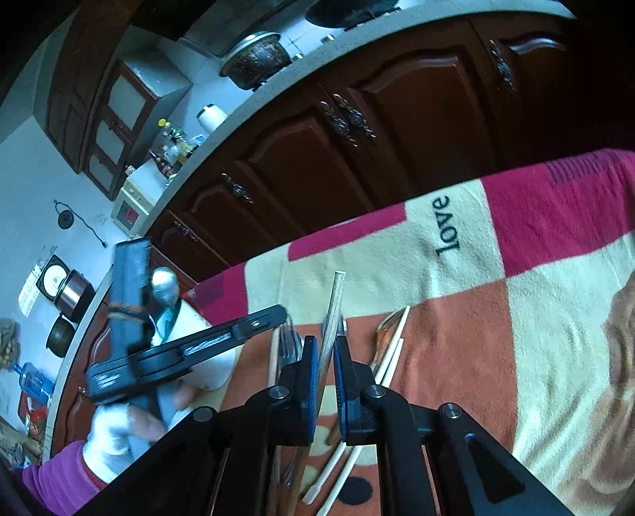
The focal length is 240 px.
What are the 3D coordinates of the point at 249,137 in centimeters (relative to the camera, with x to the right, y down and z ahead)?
(-19.8, -40.7, 58.4)

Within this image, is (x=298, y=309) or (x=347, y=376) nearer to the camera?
(x=347, y=376)

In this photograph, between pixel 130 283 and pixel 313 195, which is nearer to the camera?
pixel 130 283

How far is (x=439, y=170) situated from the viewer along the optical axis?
0.54 meters

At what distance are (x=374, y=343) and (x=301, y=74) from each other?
56.5 cm

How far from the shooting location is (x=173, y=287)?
0.909 feet

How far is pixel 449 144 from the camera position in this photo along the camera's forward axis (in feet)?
1.56

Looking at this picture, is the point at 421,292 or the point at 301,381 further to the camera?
the point at 421,292

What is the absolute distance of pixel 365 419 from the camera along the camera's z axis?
0.07 m

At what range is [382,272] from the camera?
0.25 metres

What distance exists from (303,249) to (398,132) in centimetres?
42.9

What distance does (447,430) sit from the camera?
0.184 ft

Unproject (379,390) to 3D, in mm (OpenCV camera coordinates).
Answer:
(21, 38, 79)

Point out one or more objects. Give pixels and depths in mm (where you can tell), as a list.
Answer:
- gold-coloured utensil (387, 326): 228 mm
- pale chopstick (335, 294)
- fork (290, 341)

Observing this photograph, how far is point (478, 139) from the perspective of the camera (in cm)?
43.4

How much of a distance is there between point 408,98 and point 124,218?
5.763 feet

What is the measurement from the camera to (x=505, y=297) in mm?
164
